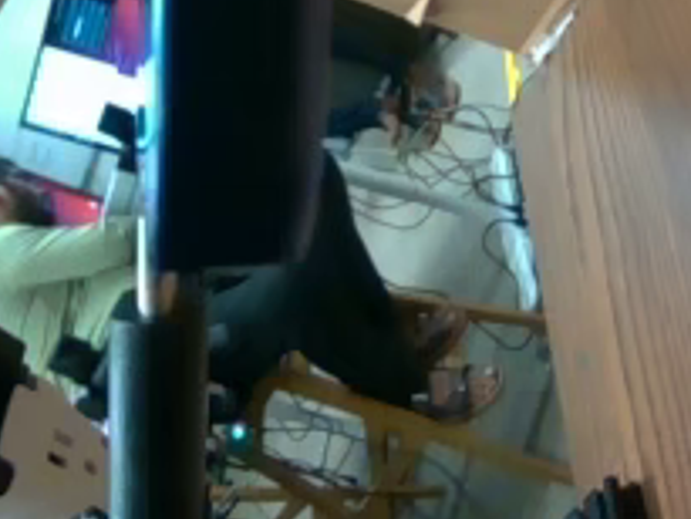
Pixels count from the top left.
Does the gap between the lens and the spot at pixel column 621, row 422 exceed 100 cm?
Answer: no
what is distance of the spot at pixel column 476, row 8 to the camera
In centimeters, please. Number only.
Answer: 87.5
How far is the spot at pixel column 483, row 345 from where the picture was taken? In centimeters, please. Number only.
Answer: 303.3
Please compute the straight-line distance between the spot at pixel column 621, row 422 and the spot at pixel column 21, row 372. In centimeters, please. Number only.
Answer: 35.4
